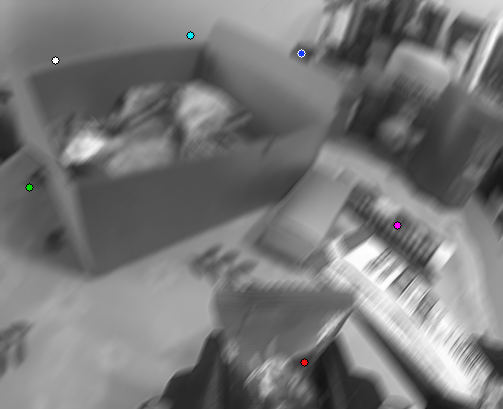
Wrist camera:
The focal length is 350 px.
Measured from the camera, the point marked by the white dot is 70.5 centimeters away.
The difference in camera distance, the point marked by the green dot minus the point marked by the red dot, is 19.0 centimeters.
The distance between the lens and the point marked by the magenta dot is 31.3 centimeters.
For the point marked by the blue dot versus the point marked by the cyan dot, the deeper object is the point marked by the cyan dot.
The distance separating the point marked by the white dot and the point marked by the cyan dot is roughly 37.1 centimeters.
